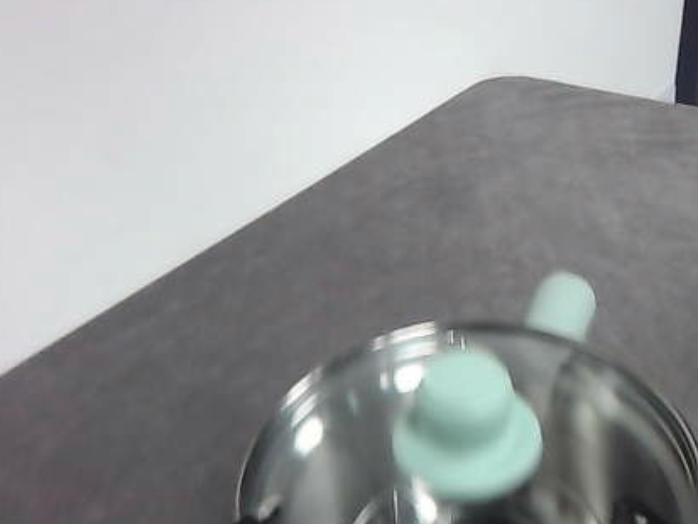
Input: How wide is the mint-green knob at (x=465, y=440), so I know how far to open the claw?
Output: 0.044 meters
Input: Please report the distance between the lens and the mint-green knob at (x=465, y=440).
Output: 0.240 meters
